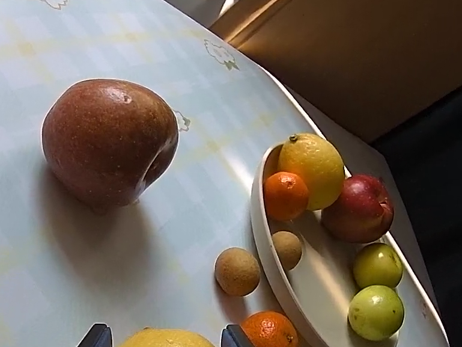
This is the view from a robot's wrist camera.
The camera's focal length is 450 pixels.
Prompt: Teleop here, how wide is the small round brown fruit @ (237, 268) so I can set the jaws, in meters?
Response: around 0.026m

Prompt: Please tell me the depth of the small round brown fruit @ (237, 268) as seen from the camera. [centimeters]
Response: around 25.0cm

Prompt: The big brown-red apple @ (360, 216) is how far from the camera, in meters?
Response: around 0.342m

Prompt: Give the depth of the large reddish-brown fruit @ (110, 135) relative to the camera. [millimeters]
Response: around 185mm

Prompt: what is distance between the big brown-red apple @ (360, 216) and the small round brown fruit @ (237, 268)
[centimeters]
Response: around 15.2cm

